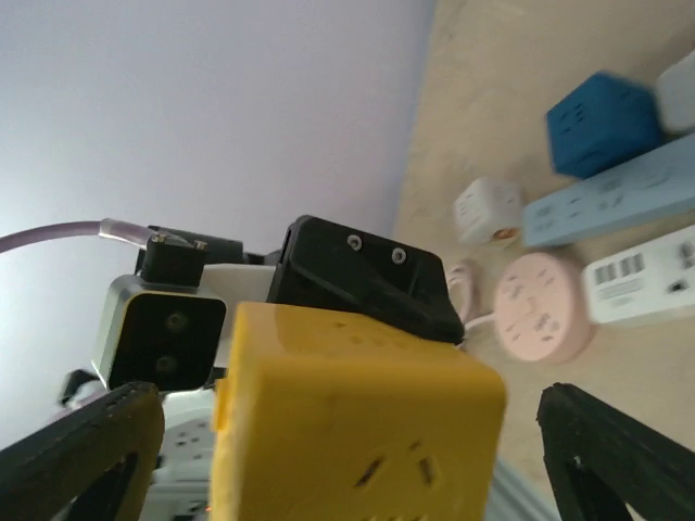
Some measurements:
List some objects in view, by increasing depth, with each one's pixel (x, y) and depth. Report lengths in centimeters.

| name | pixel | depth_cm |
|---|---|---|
| blue box | [609, 121] | 30.6 |
| small white box | [489, 210] | 44.0 |

